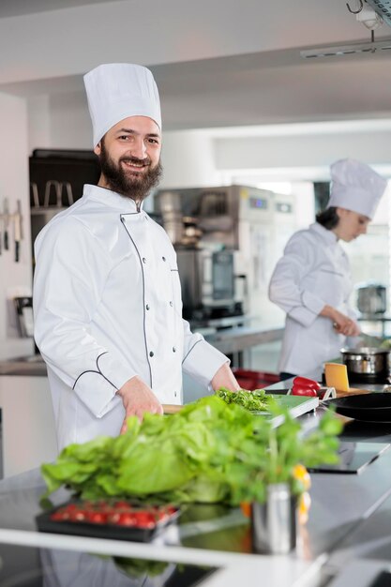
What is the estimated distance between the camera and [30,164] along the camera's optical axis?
18.4 ft

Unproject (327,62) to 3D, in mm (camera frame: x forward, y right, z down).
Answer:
(4531, 683, -1195)

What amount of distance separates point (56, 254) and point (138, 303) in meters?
0.27

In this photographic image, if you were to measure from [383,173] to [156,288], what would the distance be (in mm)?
8842

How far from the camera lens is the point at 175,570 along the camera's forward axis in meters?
1.13

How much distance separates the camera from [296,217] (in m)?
11.2

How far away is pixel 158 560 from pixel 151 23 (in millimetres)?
3551

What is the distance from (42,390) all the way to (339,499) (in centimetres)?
314

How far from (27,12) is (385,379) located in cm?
275

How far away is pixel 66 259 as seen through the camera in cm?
226

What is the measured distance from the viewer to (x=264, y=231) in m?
9.35

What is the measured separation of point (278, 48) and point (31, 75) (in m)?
1.37

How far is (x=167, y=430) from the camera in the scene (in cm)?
138

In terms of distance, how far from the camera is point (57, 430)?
96.5 inches

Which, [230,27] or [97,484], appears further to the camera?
[230,27]

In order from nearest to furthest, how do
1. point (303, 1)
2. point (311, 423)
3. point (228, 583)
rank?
point (228, 583)
point (311, 423)
point (303, 1)

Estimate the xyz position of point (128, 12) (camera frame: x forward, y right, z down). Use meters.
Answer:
(4.32, -0.33, -1.39)

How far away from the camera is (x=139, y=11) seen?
4.30m

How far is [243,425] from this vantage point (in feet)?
4.95

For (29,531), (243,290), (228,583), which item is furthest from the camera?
(243,290)

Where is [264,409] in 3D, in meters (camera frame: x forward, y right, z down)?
(2.02, 0.16, 0.27)

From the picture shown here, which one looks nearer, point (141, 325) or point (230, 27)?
point (141, 325)

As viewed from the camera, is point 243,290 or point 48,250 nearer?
point 48,250
